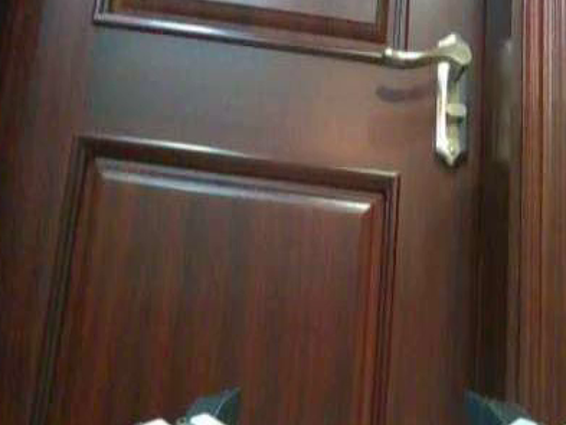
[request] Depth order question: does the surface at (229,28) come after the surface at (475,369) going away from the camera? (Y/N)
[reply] Y
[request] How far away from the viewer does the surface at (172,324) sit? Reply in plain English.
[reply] Its depth is about 23.3 inches.
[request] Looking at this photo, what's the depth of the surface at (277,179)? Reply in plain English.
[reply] The camera is 24.3 inches from the surface at (277,179).
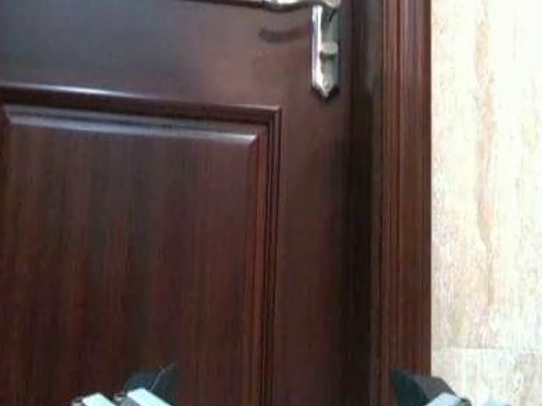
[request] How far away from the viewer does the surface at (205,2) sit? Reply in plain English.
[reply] Its depth is about 26.9 inches.
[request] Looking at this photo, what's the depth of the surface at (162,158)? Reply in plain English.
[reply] The camera is 25.5 inches from the surface at (162,158).
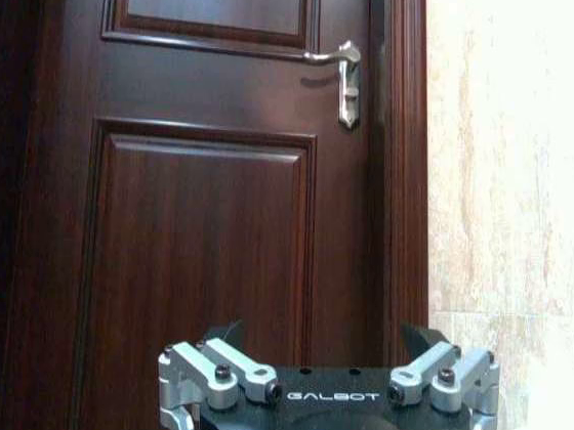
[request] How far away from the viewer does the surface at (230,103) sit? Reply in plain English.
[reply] Its depth is about 26.4 inches.
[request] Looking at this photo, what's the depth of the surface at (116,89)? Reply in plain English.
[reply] The camera is 25.9 inches from the surface at (116,89).
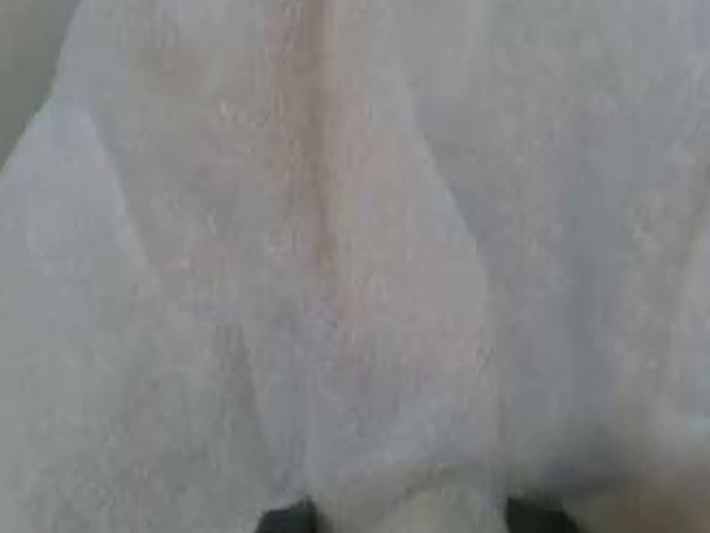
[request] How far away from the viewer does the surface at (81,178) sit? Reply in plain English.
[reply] Its depth is about 9.1 inches.
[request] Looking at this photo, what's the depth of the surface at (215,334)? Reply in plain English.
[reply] The camera is 8.1 inches from the surface at (215,334).
